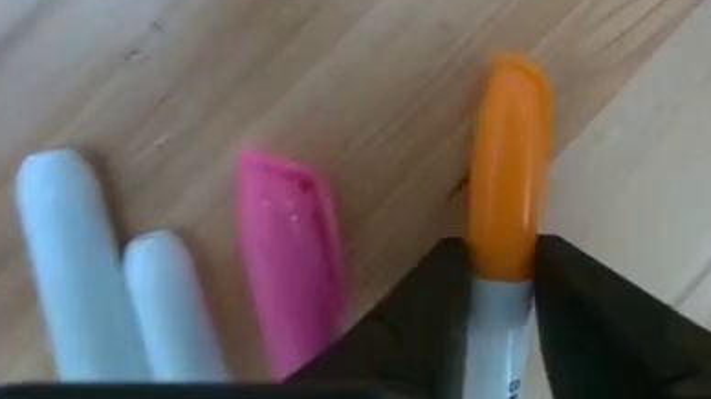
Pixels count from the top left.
<question>Checking: how far is the point at [440, 121] from my camera right now? Roughly is fine.</question>
<answer>0.10 m</answer>
<question>is the pink cap at [288, 240] further away than 0.2 m from cam
Write 1 for yes and 0 for no.</question>
<answer>0</answer>
<question>Could you tell me how far apart the pink cap at [288, 240] and the orange cap at [506, 185] really are? Roughly is fine.</question>
<answer>0.04 m</answer>
<question>Find out if the orange cap at [506, 185] is farther than 0.2 m from the camera
Write 1 for yes and 0 for no.</question>
<answer>0</answer>
<question>Next, the distance between the point at [30, 240] and the point at [440, 121]. Roughly is fine.</question>
<answer>0.06 m</answer>
<question>Tell me how far into the scene the point at [182, 4] sits, measured from the camera. Roughly is fine.</question>
<answer>0.09 m</answer>
<question>What's the depth to the point at [286, 4]? Roughly is fine.</question>
<answer>0.09 m</answer>
